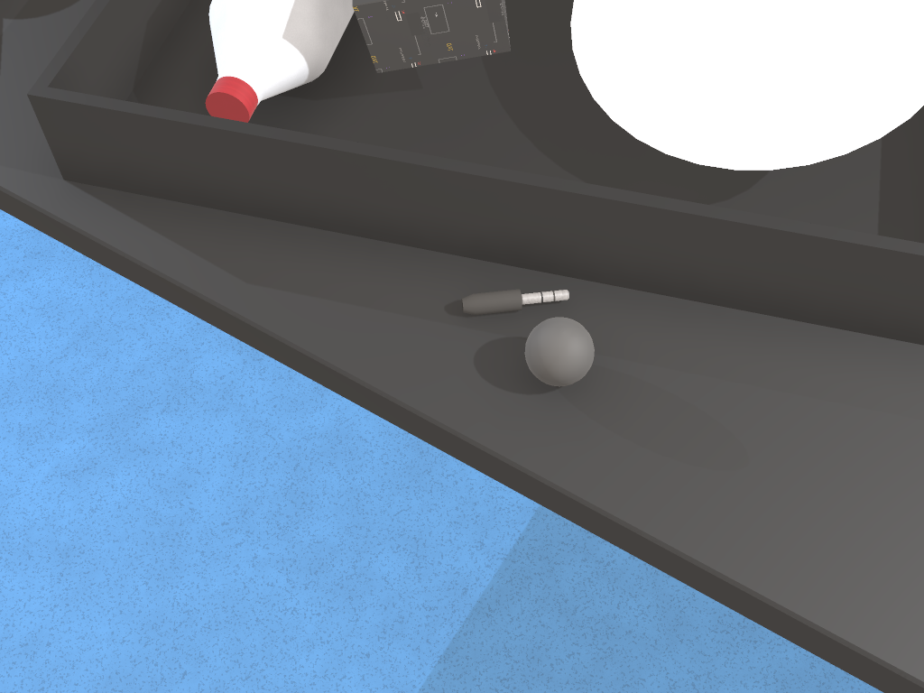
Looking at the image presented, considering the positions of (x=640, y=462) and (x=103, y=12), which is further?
(x=103, y=12)

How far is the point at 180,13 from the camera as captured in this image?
0.83 m

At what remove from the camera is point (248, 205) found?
701 millimetres

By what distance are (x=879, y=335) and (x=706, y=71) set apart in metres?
0.20

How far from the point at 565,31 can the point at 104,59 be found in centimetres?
33.4

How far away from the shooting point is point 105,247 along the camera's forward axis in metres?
0.70

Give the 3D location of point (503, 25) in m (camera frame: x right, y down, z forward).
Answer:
(0.026, -0.206, 0.691)

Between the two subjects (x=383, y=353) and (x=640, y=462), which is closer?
(x=640, y=462)

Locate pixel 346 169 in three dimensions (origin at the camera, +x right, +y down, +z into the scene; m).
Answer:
(-0.069, -0.107, 0.650)

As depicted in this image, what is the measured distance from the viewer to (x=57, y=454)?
1345 millimetres

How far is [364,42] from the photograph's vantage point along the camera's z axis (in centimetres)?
80.8

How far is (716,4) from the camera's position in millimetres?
720

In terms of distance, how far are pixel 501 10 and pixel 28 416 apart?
957 millimetres

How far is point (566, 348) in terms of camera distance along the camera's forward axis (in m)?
0.60

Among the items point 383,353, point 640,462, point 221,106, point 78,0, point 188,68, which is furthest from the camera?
point 78,0

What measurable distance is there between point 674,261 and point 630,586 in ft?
2.24

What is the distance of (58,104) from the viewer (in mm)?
669
